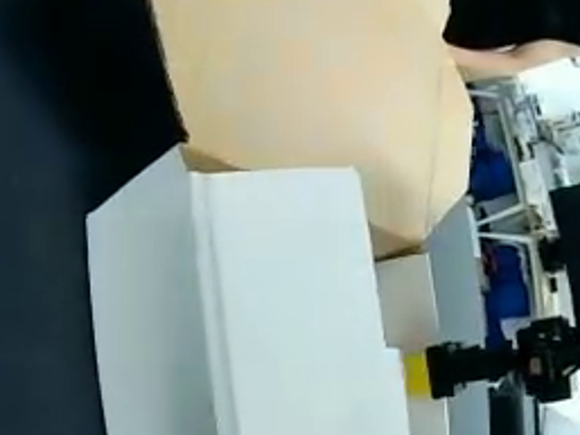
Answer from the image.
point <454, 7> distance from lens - 45 inches
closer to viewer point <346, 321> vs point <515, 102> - point <346, 321>
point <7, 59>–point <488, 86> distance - 186 inches
